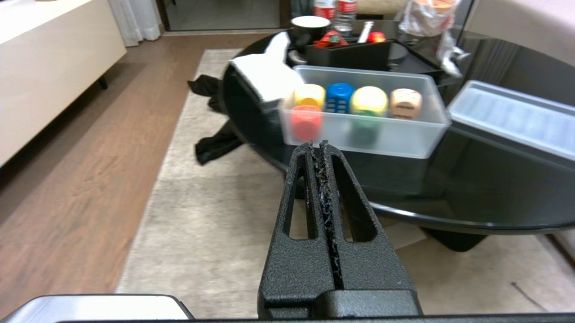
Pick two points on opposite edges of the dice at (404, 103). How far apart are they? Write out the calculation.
True size ≈ 5.4 cm
Endpoints: (390, 103), (421, 104)
Apparent size = √((421 − 390)² + (104 − 103)²) = 31 px
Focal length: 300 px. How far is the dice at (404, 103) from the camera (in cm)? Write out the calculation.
Depth = focal length × true size ÷ apparent size = 300 × 5.4 ÷ 31 = 52.3 cm
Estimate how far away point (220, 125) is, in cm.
127.4
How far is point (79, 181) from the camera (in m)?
1.022
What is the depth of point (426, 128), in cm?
44.0
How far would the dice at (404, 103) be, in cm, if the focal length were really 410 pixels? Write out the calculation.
Depth = focal length × true size ÷ apparent size = 410 × 5.4 ÷ 31 = 71.4 cm
